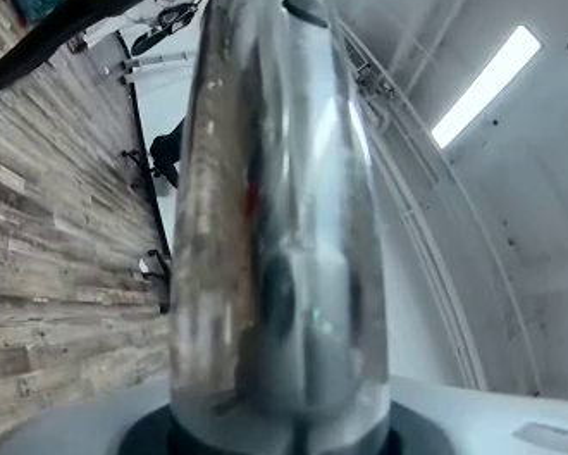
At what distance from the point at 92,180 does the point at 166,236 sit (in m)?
1.37

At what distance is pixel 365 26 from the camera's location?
3.06 meters

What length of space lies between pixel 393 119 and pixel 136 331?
3.48 m

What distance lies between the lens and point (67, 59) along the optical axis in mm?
1607

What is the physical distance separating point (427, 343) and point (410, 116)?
285.2 centimetres

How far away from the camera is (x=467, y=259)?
279.1 centimetres

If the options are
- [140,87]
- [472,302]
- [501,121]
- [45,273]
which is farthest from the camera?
[140,87]

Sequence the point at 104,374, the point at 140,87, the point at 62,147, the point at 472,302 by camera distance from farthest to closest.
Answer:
the point at 140,87
the point at 472,302
the point at 62,147
the point at 104,374

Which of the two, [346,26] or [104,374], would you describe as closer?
[104,374]

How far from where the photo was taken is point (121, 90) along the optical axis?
3064 millimetres

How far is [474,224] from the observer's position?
2706 millimetres

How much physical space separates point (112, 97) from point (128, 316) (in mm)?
2687

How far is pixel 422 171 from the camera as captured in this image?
3001 millimetres

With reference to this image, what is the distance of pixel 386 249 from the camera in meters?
3.17

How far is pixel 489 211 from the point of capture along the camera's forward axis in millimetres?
2716

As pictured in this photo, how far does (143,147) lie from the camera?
329.4 cm

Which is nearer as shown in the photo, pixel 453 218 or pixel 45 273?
pixel 45 273

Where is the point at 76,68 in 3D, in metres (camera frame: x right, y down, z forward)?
(-1.883, -1.479, 1.767)

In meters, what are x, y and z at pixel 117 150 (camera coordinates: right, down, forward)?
(-1.777, -0.833, 2.443)

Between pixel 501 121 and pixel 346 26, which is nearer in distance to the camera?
pixel 501 121

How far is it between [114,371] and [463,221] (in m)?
3.56

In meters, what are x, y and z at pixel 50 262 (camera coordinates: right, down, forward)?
(-1.143, 0.174, 1.006)

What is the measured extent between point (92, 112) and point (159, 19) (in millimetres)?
1131
